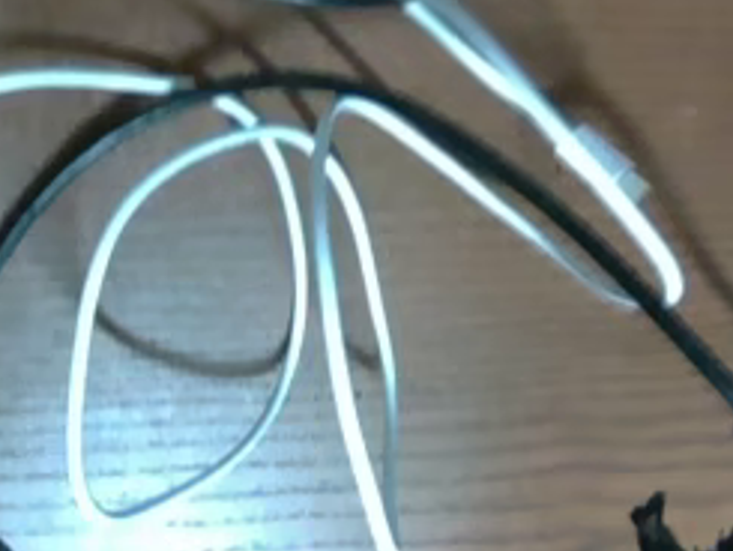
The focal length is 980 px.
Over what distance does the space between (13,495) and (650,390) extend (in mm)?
176

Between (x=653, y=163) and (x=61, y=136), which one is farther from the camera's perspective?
(x=653, y=163)

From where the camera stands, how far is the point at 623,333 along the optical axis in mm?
276

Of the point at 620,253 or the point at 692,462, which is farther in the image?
the point at 692,462

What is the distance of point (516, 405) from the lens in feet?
0.89

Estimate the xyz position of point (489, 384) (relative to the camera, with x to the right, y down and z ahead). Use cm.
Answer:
(3.4, 3.0, 26.7)

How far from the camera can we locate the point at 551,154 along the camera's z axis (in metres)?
0.25

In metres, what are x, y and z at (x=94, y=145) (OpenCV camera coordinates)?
(-0.061, -0.029, 0.218)

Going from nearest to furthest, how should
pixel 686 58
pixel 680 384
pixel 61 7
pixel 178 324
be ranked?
pixel 61 7 → pixel 178 324 → pixel 686 58 → pixel 680 384

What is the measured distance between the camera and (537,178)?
0.834 ft

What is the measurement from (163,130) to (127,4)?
0.03 metres

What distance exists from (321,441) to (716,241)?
4.93 inches

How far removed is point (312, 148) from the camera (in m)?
0.23

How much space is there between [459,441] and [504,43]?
0.11 metres

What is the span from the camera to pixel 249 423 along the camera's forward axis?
250 millimetres

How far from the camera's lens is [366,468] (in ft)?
0.86

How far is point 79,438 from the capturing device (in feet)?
0.78

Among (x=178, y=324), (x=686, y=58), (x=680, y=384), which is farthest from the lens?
(x=680, y=384)

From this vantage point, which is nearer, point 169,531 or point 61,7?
point 61,7

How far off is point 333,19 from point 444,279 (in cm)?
7.3

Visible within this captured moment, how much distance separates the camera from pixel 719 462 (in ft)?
0.98

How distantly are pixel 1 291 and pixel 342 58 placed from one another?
0.10m

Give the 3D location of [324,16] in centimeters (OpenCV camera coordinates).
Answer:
(-1.0, -6.1, 22.6)
